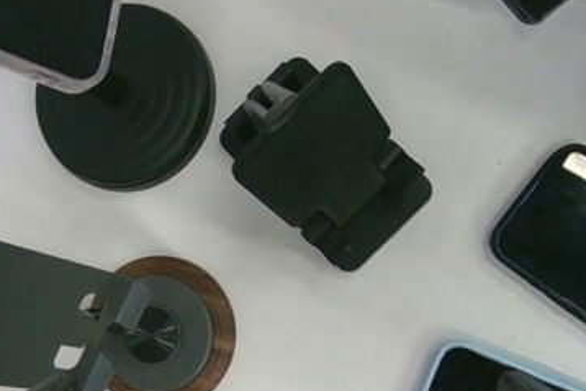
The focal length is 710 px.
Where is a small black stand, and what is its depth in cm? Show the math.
Position in the image: (123, 131)
Opposite edges: (68, 167), (198, 44)
Span in the image = √((198 − 68)² + (167 − 44)²) = 179 px
Real span ≈ 10.7 cm
Distance = focal length × real span ÷ span in the image = 710 × 10.7 ÷ 179 = 42.4 cm
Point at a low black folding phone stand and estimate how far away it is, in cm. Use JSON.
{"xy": [321, 166], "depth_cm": 33.4}
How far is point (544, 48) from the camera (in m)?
0.387
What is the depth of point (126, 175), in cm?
42.1
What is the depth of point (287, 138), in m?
0.306
